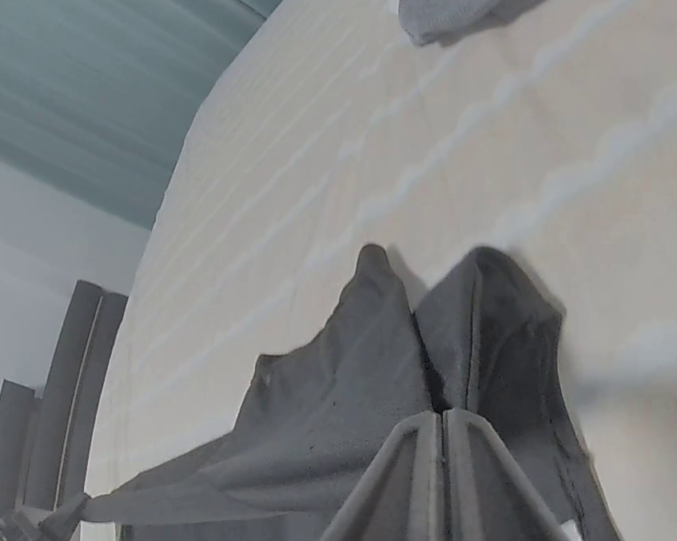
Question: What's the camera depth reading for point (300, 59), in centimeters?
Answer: Approximately 56.5 cm.

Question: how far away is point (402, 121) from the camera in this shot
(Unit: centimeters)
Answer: Approximately 27.4 cm.

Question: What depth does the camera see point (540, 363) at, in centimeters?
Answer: Approximately 13.3 cm.

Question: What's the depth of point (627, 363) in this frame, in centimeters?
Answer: Approximately 11.5 cm.

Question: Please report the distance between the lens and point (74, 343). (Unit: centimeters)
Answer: Approximately 206.7 cm.

